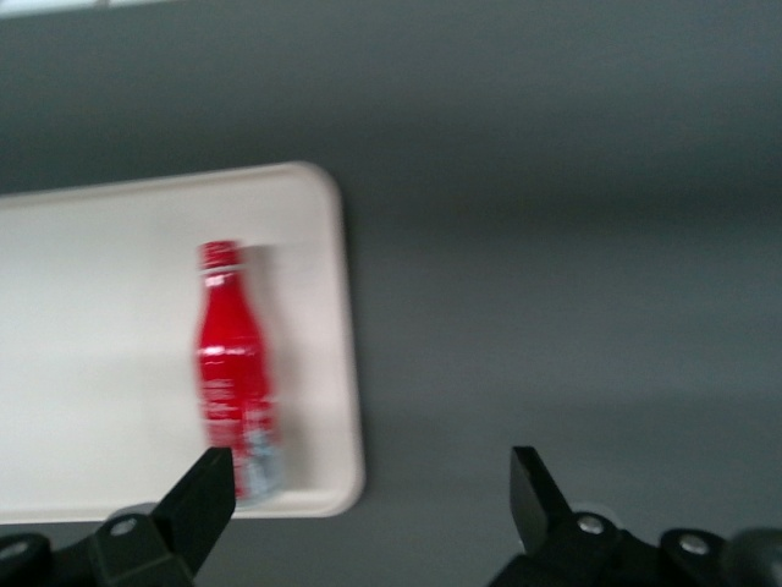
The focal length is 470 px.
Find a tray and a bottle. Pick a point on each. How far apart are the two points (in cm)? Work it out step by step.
Tray: at (102, 431), depth ≈ 38.7 cm
Bottle: at (237, 396), depth ≈ 33.9 cm
Offset in the image plane ≈ 13.6 cm
Depth offset = 38.7 − 33.9 = 4.8 cm
Total distance = √(offset in the image plane² + depth offset²) = √(13.6² + 4.8²) = 14.4 cm
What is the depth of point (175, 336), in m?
0.38
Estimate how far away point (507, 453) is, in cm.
35.8
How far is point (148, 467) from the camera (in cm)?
38.3
